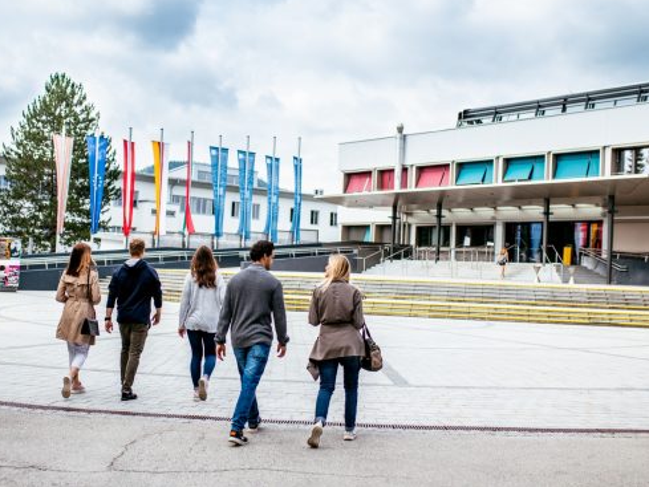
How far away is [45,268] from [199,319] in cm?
2521

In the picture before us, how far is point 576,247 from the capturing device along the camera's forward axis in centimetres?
4247

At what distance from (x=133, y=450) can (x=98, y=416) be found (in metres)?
1.43

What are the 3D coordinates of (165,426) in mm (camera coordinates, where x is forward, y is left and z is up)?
(6824, 1488, -1712)

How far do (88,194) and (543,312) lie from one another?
107 ft

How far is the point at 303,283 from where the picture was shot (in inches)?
1021

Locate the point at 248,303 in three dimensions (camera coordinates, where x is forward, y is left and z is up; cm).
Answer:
(654, 67, -53)

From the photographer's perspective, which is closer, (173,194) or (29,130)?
(29,130)

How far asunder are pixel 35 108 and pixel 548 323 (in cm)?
3584

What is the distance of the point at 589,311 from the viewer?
22058 millimetres

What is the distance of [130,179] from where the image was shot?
36343 mm

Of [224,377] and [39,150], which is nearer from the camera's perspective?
[224,377]

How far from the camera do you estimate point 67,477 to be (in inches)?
201

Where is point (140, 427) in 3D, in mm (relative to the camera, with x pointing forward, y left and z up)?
(6723, 1701, -1701)

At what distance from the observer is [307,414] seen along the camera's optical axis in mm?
7649

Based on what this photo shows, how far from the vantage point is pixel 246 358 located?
257 inches

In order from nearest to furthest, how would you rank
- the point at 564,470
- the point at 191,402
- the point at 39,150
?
the point at 564,470 < the point at 191,402 < the point at 39,150

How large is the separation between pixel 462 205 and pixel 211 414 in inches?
1463

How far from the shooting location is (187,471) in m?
5.39

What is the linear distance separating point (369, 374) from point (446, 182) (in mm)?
37169

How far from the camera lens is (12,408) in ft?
23.9

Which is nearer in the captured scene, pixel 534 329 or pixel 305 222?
pixel 534 329

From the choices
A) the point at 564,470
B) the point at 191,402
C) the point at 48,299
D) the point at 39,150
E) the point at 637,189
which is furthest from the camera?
the point at 39,150
